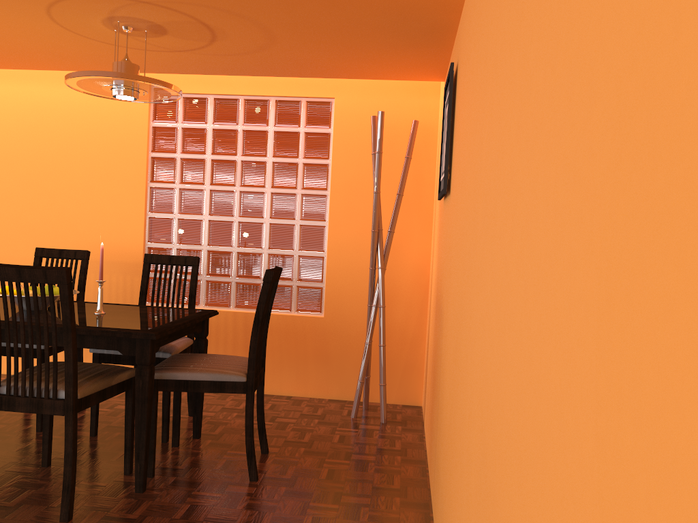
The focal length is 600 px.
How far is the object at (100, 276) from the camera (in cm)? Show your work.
Edge pixels: (100, 243), (102, 316)
Actual size ≈ 29.4 cm
Apparent size = √((102 - 100)² + (316 - 243)²) = 73 px
Depth = focal length × actual size / apparent size = 600 × 29.4 / 73 = 241.6 cm
